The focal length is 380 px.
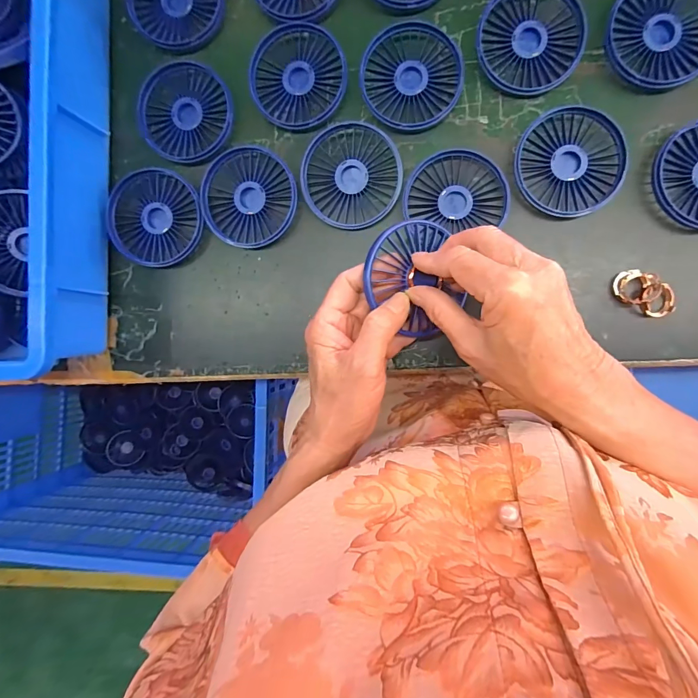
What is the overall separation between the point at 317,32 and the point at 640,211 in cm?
32.2

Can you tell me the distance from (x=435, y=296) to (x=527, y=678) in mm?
191

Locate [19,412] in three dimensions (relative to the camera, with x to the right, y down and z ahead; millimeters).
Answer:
(-734, 134, 935)

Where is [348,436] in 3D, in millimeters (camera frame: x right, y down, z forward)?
(1, 58, 270)

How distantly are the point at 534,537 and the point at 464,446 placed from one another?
0.058 m

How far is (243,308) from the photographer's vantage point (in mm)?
363

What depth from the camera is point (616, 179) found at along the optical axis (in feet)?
0.946

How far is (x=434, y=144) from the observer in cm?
32.3

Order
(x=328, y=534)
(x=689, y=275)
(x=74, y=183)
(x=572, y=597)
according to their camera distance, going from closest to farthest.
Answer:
(x=572, y=597), (x=328, y=534), (x=689, y=275), (x=74, y=183)

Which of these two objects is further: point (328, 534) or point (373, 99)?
point (373, 99)

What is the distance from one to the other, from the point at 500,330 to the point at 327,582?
15.5 centimetres

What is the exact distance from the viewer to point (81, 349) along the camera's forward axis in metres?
0.353

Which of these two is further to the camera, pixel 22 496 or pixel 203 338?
pixel 22 496

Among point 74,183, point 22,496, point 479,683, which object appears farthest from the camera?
point 22,496

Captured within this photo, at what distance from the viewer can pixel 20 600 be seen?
1.238 metres

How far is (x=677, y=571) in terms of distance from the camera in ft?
0.519

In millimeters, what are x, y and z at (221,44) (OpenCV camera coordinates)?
(-118, -289, 346)

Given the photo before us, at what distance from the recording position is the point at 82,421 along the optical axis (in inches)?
42.45

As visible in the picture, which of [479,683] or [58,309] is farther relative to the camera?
[58,309]

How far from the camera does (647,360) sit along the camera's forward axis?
12.01 inches

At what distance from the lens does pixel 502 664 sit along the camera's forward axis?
145 millimetres

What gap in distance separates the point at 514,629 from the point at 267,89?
1.353ft

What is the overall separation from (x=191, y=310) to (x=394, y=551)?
279 mm
